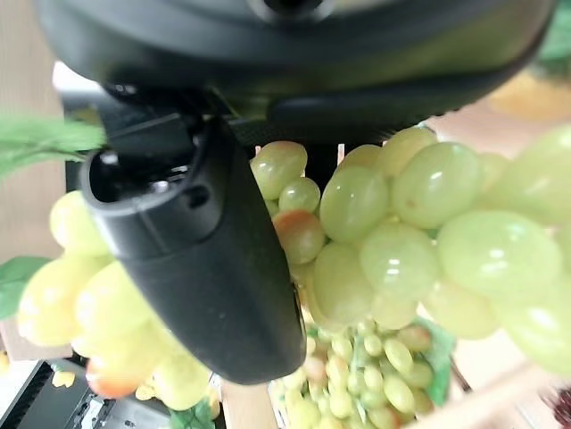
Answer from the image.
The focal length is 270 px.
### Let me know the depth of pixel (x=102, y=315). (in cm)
7.8 cm

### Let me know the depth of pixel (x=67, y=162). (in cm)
16.1 cm

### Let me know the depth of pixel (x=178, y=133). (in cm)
5.2 cm

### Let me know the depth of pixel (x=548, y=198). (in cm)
6.8 cm

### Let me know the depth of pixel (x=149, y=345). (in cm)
8.7 cm

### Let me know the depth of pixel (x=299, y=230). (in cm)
8.9 cm

